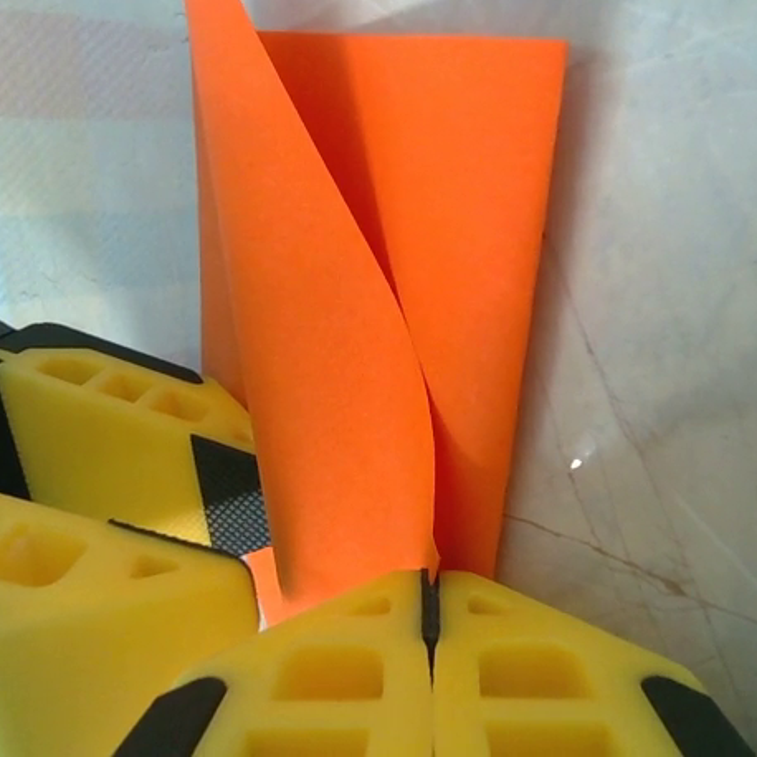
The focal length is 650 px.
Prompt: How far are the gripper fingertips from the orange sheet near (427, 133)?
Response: roughly 6.5 centimetres

